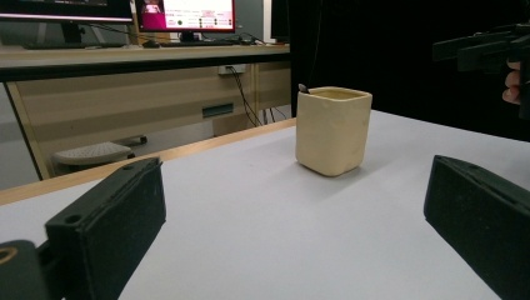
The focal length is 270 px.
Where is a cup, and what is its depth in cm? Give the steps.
Location: (333, 130)
Edges: (296, 127), (367, 136)
Size in pixels = √((367 - 296)² + (136 - 127)²) = 72 px
Actual size ≈ 10.0 cm
Distance from the camera = focal length × actual size / size in pixels = 270 × 10.0 / 72 = 37.5 cm
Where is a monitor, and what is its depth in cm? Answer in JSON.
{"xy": [188, 14], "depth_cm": 169.5}
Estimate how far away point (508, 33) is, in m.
0.322
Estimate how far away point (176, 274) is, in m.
0.225
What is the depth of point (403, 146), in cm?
48.4
